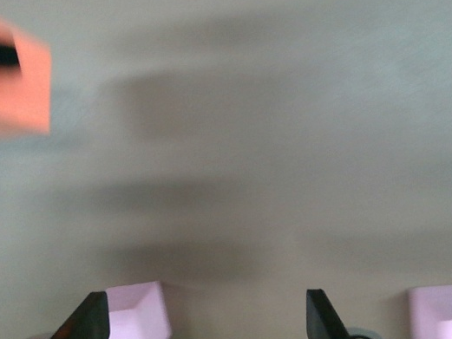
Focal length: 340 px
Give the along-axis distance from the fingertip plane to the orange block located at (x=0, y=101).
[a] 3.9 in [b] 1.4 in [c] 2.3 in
[c]

